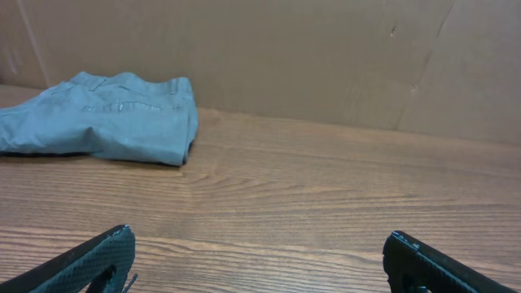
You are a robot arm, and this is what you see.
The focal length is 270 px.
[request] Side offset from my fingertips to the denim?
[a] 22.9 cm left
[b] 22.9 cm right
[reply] a
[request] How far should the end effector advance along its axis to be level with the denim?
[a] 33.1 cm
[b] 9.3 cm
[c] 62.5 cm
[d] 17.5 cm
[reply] a
